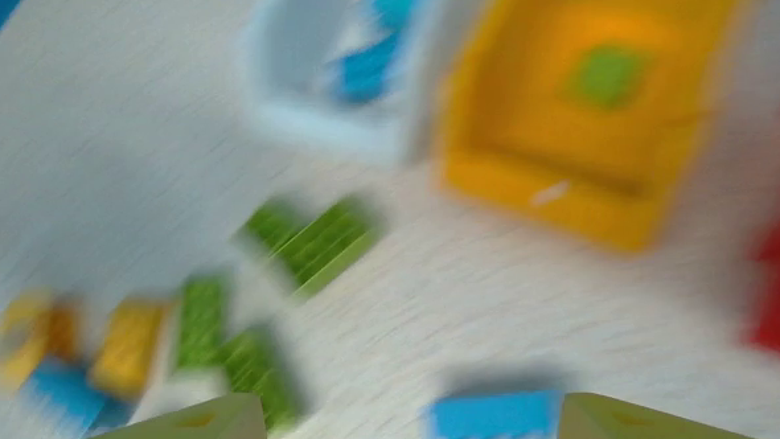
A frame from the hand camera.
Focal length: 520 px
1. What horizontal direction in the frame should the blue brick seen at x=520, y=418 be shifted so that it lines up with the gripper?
left
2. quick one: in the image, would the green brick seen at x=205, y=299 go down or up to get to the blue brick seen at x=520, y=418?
down
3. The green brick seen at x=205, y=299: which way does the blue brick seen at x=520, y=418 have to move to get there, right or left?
left
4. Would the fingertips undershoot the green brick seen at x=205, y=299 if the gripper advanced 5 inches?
yes
